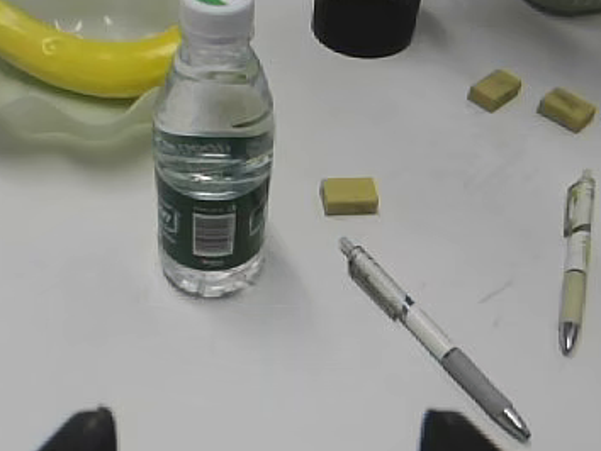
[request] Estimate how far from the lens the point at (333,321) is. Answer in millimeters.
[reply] It's about 448 mm away.
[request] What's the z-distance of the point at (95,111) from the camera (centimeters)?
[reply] The camera is 55.2 cm from the point at (95,111).
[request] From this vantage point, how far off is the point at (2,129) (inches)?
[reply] Depth: 21.0 in.
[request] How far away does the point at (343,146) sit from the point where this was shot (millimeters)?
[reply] Roughly 552 mm.
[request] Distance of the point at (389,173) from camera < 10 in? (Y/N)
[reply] N
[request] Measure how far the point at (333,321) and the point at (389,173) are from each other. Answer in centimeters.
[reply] roughly 12.9 cm
